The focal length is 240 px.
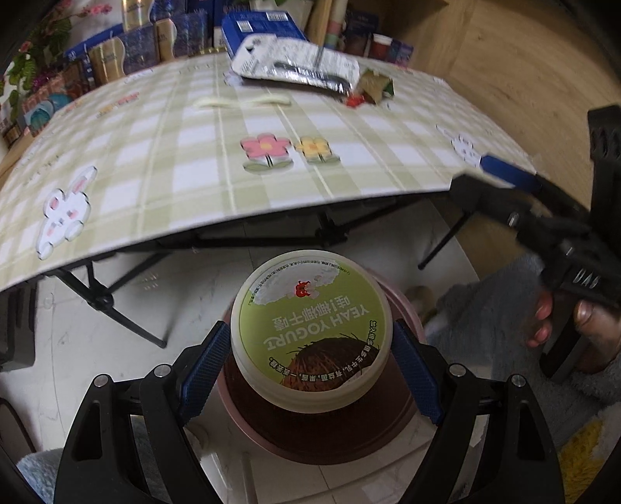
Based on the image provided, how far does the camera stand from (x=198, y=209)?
13.9 centimetres

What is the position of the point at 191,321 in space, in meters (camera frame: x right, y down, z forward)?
(-0.305, 0.168, 0.557)

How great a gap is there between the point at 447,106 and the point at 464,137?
0.177m

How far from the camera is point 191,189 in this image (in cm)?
14.8

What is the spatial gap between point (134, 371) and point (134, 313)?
0.168 meters

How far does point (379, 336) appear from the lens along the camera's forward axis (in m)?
0.105

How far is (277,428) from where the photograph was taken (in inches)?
8.48

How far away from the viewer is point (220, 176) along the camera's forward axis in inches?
6.16

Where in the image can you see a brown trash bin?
(311,438)

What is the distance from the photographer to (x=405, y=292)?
688 mm

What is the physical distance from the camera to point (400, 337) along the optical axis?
0.336ft

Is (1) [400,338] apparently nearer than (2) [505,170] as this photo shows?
Yes

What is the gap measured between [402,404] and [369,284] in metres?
0.222

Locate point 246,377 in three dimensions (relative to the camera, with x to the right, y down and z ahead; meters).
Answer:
(-0.029, 0.057, 0.100)

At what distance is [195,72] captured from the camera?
0.296 meters

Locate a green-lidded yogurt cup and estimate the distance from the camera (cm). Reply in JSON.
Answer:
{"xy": [311, 330], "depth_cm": 10.7}

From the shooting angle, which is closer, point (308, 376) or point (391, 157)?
point (308, 376)

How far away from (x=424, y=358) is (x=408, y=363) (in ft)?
0.037

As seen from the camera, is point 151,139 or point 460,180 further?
point 151,139
